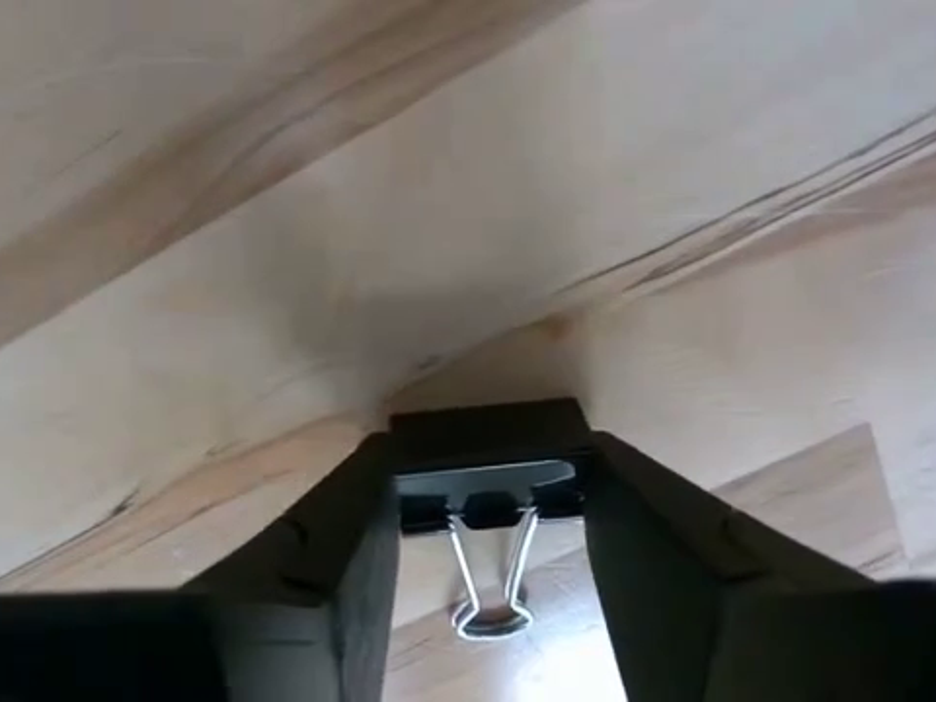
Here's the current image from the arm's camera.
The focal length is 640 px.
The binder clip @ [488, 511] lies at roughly 10.6 cm from the camera.
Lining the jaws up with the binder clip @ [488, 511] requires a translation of 0.1 cm to the left and 0.7 cm down.
